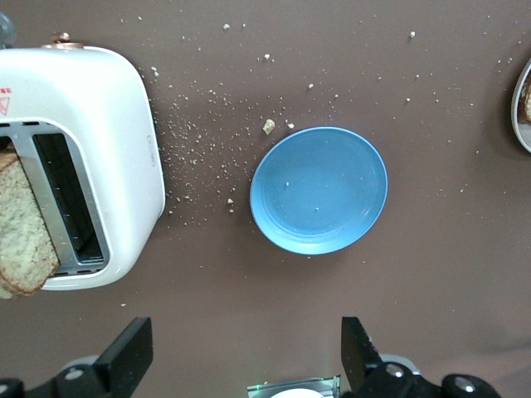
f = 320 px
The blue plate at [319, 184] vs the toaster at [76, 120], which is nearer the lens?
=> toaster
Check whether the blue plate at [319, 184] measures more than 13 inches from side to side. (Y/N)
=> N.
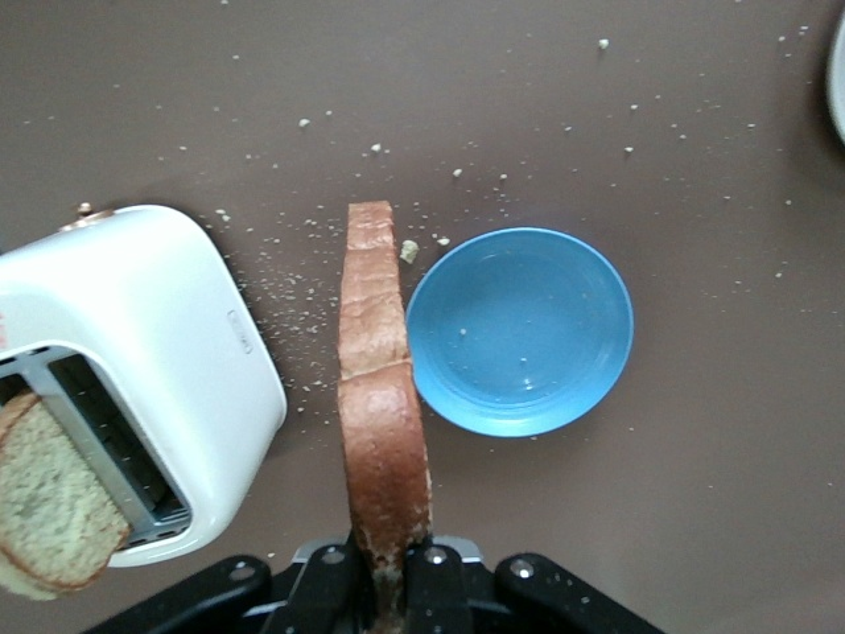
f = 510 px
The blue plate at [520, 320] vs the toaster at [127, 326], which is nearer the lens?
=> toaster
